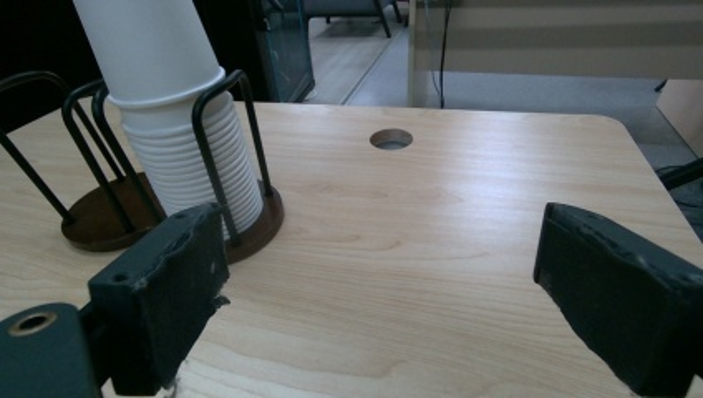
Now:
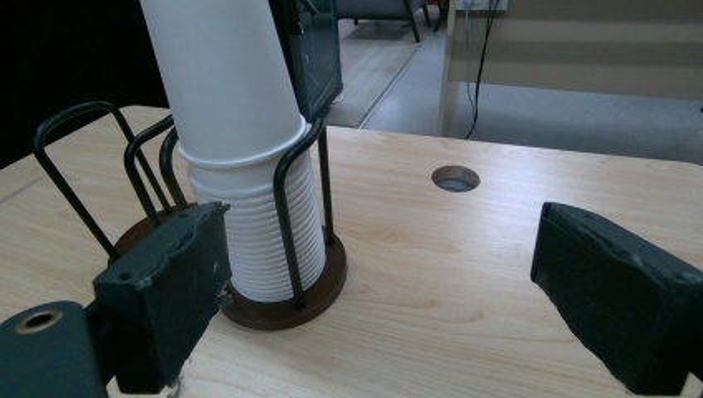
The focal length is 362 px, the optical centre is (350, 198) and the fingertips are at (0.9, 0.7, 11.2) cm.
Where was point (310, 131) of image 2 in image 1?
[226, 78]
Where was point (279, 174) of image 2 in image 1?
[196, 112]
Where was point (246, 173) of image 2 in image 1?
[167, 113]
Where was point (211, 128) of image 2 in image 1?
[131, 71]
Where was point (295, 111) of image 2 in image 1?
[213, 60]
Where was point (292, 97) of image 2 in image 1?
[208, 47]
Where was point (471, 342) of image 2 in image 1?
[388, 264]
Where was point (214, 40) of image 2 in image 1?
out of view
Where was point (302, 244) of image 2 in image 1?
[231, 186]
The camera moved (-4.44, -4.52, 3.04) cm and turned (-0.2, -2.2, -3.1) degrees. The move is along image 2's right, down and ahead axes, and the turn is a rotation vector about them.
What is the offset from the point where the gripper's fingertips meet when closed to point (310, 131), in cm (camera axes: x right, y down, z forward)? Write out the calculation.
In image 1: (226, 78)
Lens distortion: small
Corrected for the turn = (226, 78) rotated by (0.2, 2.2, 3.1) degrees = (248, 72)
Parallax in x = 248 - 310 = -62 px
Pixels from centre = 248 - 350 = -102 px
Depth = (focal length × move right - pixels from centre × move ahead) / parallax = (362 × (-4.44) - (-102) × 3.04) / (-62) = (-1607.28 - (-310.08)) / (-62) = -1297.2 / (-62) = 20.9 cm
Right of the camera = (x - centre x) × depth / focal length = (310 - 350) × 20.9 / 362 = -2.3 cm
Down from the camera = (y - centre y) × depth / focal length = (131 - 198) × 20.9 / 362 = -3.9 cm
Offset = (right, down, depth) - fingertips = (-2.3, -3.9, 20.9) - (0.9, 0.7, 11.2) = (-3.2, -4.6, 9.7) cm
Is that point where the fingertips would close? no
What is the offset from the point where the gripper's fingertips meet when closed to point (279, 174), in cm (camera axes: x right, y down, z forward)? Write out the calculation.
In image 1: (196, 112)
Lens distortion: small
Corrected for the turn = (196, 112) rotated by (0.2, 2.2, 3.1) degrees = (217, 104)
Parallax in y = 104 - 174 = -70 px
Pixels from centre = 104 - 198 = -94 px
Depth = (focal length × move down - pixels from centre × move ahead) / parallax = (362 × (-4.52) - (-94) × 3.04) / (-70) = (-1636.24 - (-285.76)) / (-70) = -1350.48 / (-70) = 19.3 cm
Right of the camera = (x - centre x) × depth / focal length = (279 - 350) × 19.3 / 362 = -3.8 cm
Down from the camera = (y - centre y) × depth / focal length = (174 - 198) × 19.3 / 362 = -1.3 cm
Offset = (right, down, depth) - fingertips = (-3.8, -1.3, 19.3) - (0.9, 0.7, 11.2) = (-4.7, -2.0, 8.1) cm
Is that point where the fingertips would close? no
